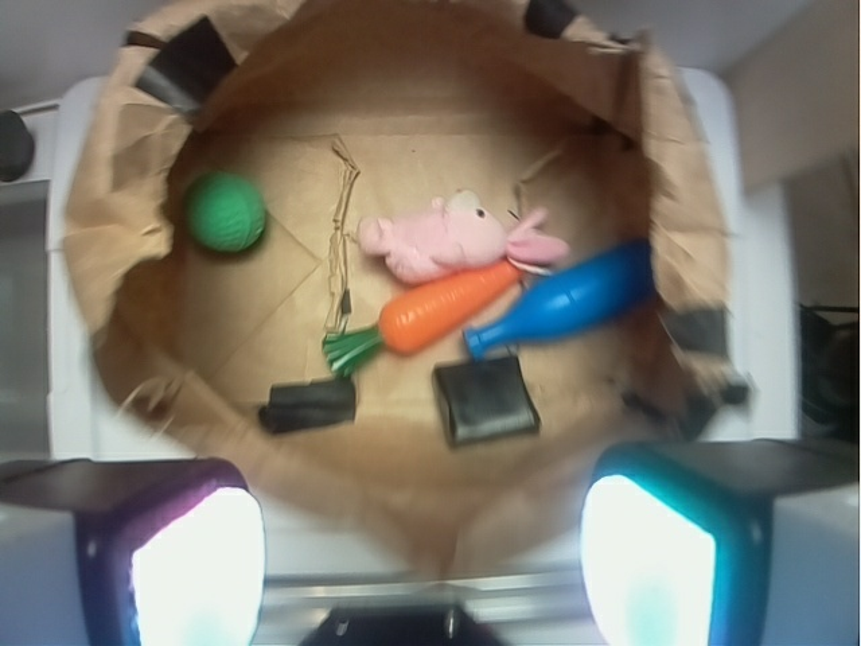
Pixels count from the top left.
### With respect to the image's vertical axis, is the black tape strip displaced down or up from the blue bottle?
down

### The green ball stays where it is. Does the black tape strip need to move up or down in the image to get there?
up

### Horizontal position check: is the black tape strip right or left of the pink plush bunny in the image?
left

